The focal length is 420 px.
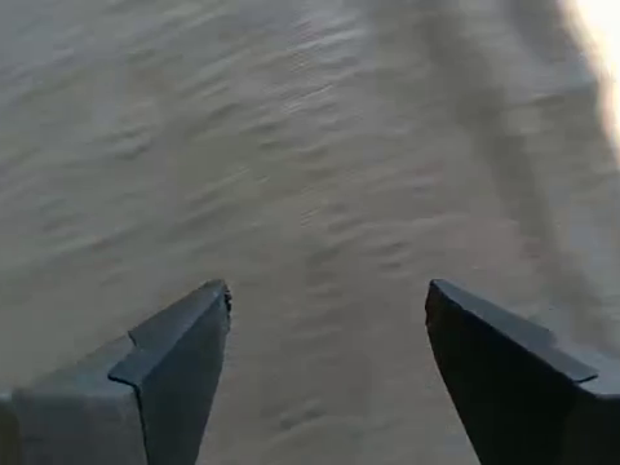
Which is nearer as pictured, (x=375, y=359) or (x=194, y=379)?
(x=194, y=379)

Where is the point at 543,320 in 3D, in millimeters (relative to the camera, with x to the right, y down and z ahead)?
(72, 27, 130)

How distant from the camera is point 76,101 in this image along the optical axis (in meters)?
0.134

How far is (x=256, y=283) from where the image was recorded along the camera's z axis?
0.129m

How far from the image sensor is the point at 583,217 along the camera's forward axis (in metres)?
0.133

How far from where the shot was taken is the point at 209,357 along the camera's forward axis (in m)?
0.088

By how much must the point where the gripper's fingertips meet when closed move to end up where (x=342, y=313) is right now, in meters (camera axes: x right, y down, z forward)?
(0.002, 0.006, 0.020)

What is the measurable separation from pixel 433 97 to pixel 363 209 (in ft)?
0.142

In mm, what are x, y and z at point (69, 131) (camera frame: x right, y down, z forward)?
(-78, -33, 133)

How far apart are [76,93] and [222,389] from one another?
0.347 feet

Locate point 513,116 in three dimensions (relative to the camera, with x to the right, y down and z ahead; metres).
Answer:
(0.065, -0.037, 0.136)

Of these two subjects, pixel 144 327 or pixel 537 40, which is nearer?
pixel 144 327

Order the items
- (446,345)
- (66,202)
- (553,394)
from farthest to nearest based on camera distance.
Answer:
(66,202) → (446,345) → (553,394)

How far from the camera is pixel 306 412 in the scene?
0.126 meters

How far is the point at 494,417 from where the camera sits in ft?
0.254

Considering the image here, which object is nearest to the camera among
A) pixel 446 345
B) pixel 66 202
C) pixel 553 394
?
pixel 553 394

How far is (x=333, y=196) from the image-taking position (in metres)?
0.132

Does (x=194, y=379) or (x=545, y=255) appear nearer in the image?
(x=194, y=379)

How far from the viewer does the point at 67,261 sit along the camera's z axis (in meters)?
0.129

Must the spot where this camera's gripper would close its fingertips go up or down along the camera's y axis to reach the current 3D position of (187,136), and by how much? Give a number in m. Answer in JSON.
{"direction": "up", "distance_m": 0.050}

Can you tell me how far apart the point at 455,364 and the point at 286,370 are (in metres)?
0.054

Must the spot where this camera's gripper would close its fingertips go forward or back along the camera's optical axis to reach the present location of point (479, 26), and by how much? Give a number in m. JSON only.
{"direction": "forward", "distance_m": 0.029}

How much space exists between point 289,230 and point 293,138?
0.097ft

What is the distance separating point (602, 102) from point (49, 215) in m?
0.181

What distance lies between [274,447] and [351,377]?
0.031m

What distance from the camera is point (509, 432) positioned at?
73 millimetres

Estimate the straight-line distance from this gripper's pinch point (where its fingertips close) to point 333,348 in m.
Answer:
0.025
